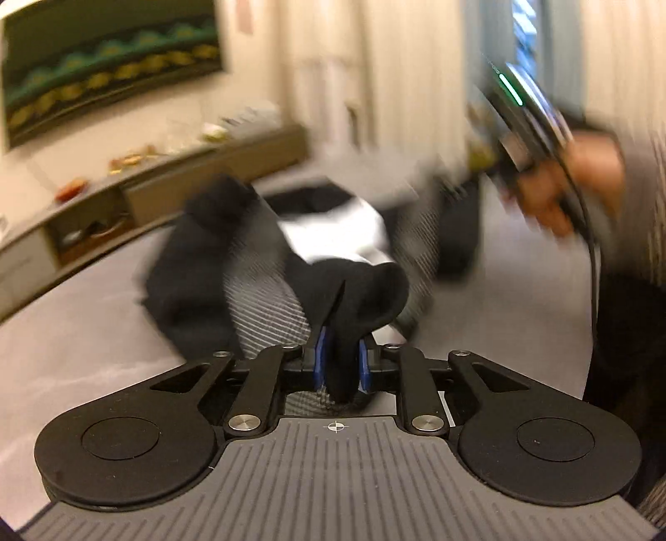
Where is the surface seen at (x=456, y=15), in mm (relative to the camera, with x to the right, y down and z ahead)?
(746, -1588, 1445)

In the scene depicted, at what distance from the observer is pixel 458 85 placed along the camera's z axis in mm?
1737

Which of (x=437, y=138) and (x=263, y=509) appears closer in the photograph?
(x=263, y=509)

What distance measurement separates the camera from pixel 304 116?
2.004 meters

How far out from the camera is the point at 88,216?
4.194 feet

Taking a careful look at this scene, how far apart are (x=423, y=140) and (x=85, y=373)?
7.432 ft

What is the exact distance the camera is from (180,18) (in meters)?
1.225

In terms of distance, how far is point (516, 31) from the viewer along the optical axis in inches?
52.15

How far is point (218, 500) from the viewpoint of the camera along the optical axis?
4.0cm

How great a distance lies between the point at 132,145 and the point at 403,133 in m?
1.841

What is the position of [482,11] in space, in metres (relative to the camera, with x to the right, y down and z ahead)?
(0.902, -1.592, 1.353)

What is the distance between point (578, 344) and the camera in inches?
9.53

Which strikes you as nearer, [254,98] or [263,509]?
[263,509]

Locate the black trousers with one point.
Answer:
(357, 300)

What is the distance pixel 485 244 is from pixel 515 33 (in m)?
1.915

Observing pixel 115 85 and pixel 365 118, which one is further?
pixel 365 118

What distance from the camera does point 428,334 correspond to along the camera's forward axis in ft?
0.934

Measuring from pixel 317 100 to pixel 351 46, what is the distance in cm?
51.2
